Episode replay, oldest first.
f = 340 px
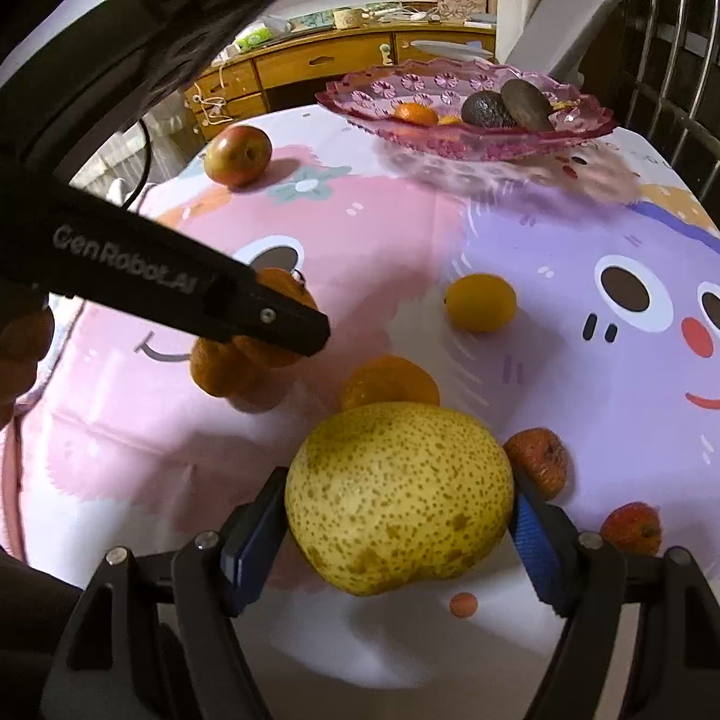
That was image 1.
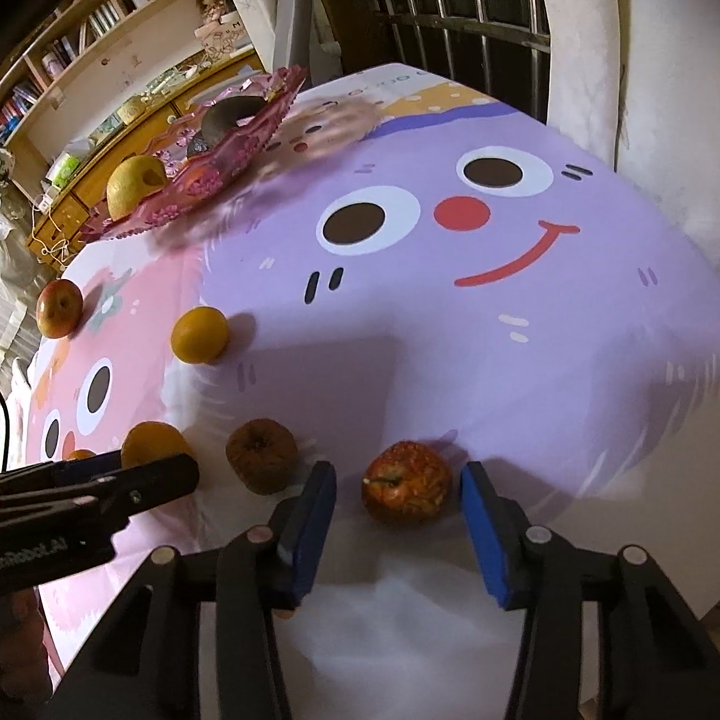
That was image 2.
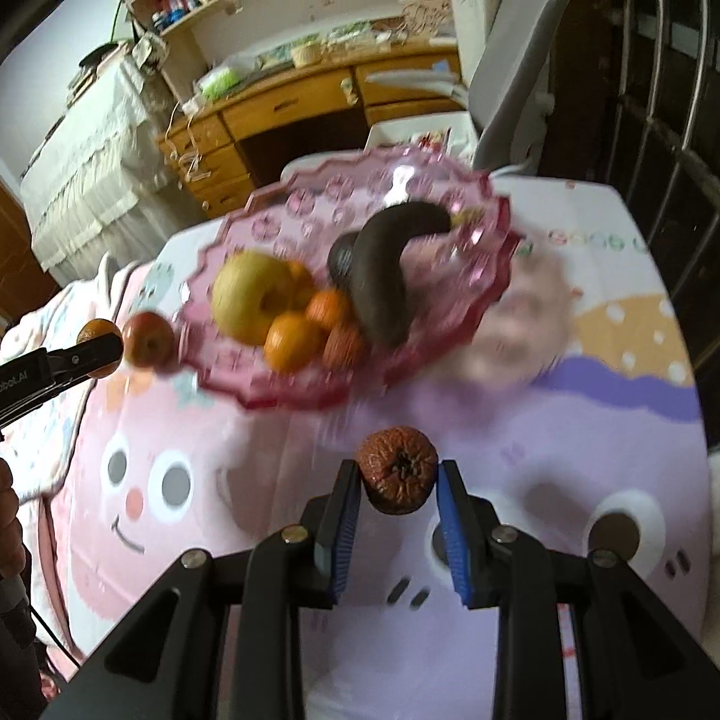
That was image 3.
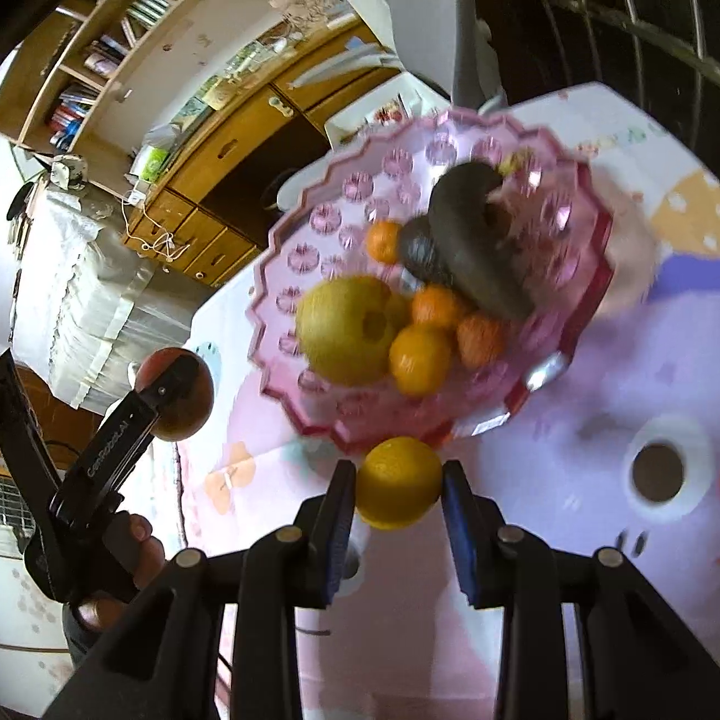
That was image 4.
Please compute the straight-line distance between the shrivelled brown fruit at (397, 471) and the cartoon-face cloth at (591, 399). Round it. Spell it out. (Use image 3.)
seventeen centimetres

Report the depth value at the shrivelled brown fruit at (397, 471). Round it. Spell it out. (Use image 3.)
twelve centimetres

